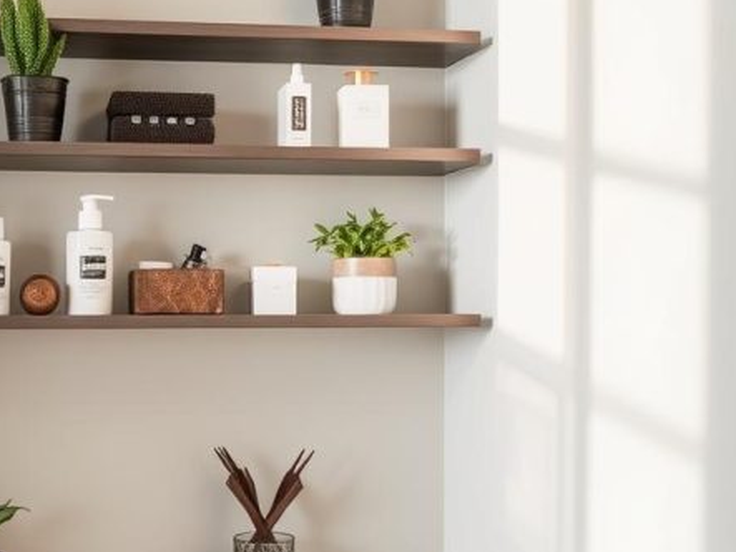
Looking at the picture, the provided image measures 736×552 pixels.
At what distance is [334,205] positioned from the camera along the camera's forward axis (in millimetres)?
2335

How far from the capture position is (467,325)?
84.6 inches

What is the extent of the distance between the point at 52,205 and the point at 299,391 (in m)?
0.59

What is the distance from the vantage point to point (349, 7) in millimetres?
2183

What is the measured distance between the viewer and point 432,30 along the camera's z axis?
2234 millimetres

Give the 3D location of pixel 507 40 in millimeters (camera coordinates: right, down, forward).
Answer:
(232, -399, 2116)

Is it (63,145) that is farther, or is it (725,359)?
(63,145)

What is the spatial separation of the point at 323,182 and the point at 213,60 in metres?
0.31

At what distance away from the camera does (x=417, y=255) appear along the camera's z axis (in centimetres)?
237

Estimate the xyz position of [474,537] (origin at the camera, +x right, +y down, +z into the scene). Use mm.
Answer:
(190, 476, 2222)

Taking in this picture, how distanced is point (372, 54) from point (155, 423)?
80cm

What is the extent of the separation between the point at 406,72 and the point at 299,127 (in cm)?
33

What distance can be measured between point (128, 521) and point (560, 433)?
0.84 meters

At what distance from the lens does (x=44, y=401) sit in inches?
85.7

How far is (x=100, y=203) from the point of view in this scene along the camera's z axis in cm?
221

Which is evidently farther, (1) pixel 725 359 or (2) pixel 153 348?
(2) pixel 153 348

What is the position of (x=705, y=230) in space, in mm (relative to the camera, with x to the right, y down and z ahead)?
(400, -54, 1520)

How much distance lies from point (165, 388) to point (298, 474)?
296 millimetres

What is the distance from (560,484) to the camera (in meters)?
1.86

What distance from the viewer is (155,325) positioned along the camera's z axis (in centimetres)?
203
